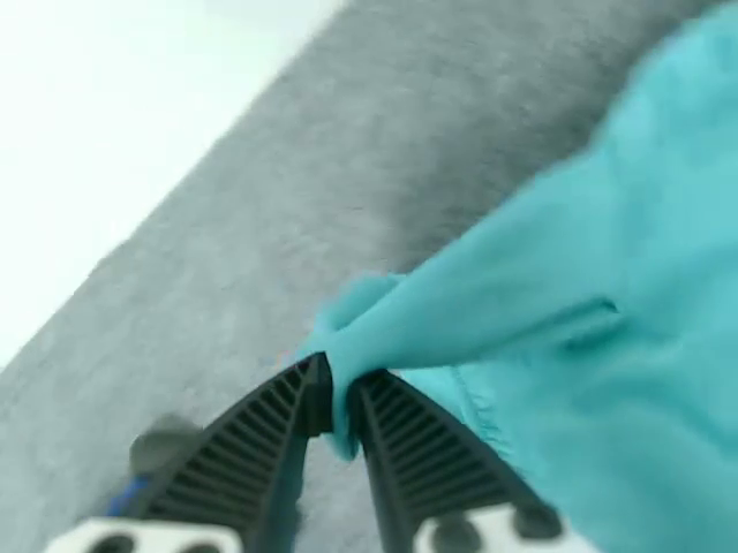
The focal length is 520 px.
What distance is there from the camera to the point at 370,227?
334 millimetres

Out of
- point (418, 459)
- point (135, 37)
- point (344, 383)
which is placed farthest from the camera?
point (135, 37)

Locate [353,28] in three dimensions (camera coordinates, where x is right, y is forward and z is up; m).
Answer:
(-0.009, 0.367, 0.175)

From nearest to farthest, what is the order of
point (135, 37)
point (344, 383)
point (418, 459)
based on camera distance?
1. point (418, 459)
2. point (344, 383)
3. point (135, 37)

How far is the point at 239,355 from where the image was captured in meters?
0.35

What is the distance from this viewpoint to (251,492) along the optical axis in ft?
0.28

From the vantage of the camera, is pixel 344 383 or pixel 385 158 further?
pixel 385 158

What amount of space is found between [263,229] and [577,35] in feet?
0.76

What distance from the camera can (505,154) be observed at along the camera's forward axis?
311 millimetres

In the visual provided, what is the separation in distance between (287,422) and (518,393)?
17.1 centimetres

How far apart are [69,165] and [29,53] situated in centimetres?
8.1

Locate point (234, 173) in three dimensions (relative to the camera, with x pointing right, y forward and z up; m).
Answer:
(-0.096, 0.381, 0.076)

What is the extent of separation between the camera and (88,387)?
391 millimetres

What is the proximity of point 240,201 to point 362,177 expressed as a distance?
0.09 metres

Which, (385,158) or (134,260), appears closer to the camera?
(385,158)

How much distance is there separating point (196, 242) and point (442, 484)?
0.33 metres

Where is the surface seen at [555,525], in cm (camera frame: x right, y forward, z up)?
(2.6, 7.3, -3.4)

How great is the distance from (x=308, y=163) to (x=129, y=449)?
0.24m

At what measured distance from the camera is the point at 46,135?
0.33 meters

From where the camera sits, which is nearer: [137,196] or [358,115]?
[358,115]

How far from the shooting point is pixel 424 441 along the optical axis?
9.8 centimetres

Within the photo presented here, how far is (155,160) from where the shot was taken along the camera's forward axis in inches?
15.19

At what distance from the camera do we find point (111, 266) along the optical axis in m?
0.41
